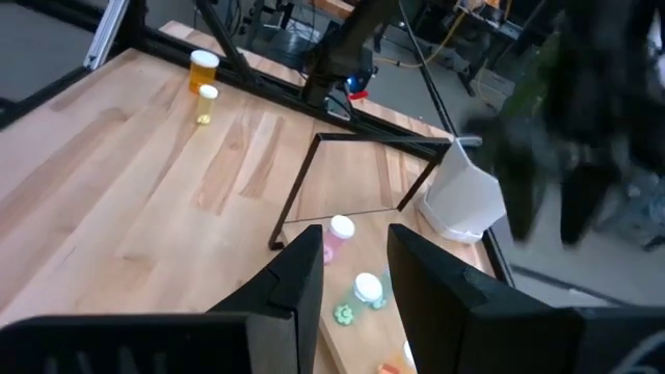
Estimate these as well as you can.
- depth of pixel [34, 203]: 34.7 cm.
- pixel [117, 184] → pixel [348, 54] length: 41.3 cm.
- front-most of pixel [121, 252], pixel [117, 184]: Pixel [121, 252].
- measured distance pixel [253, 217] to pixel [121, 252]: 15.6 cm.
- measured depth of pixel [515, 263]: 209.3 cm.
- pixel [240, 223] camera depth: 43.3 cm.
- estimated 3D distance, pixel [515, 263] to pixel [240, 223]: 214.4 cm.
